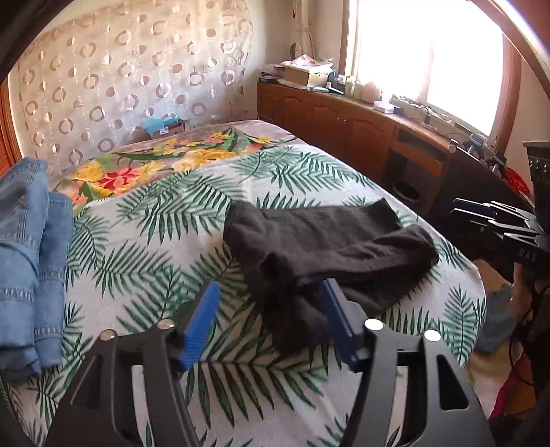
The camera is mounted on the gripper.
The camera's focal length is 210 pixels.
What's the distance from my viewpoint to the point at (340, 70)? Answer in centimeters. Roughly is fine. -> 141 centimeters from the camera.
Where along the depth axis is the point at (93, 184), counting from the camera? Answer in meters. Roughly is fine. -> I'd estimate 0.73 meters.
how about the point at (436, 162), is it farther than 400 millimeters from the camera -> Yes
